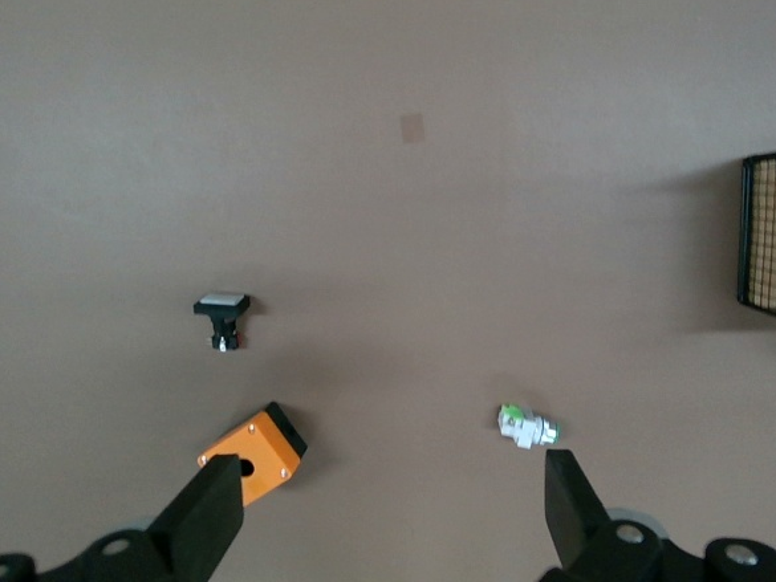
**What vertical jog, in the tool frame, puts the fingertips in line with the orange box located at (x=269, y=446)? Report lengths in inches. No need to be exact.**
It's 6 in down.

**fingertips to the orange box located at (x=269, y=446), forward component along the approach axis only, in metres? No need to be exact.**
0.36 m more.

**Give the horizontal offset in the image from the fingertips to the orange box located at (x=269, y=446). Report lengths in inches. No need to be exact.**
About 6 in to the left, I think.

